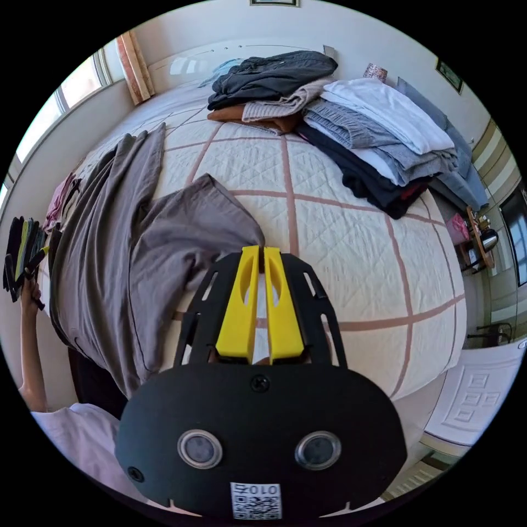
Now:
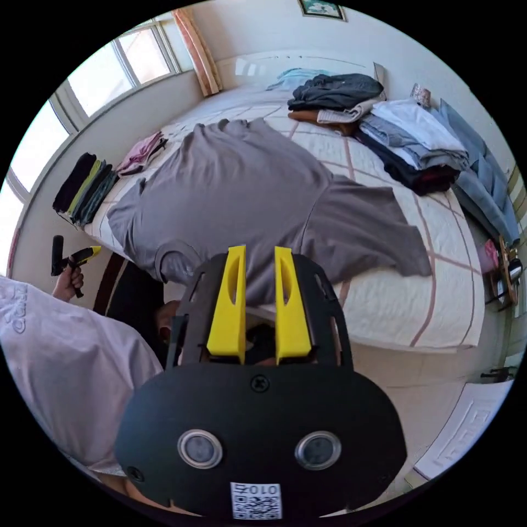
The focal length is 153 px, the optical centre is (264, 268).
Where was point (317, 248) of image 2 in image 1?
hidden
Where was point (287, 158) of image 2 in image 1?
[191, 199]
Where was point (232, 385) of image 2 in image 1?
on the gripper
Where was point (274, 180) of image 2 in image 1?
[171, 253]
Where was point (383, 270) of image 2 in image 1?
hidden
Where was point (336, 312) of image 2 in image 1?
on the gripper
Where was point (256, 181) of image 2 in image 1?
[148, 259]
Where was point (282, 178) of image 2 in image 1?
[182, 246]
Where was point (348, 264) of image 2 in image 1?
hidden
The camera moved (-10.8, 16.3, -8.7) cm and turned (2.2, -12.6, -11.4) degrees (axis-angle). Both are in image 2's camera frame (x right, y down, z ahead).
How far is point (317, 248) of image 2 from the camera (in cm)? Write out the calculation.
Match in image 1: hidden, so can't triangulate
Depth ≈ 24.7 cm
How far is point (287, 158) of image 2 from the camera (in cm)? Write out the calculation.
Match in image 1: (191, 199)
Lens distortion: too large to triangulate
Depth ≈ 34.6 cm
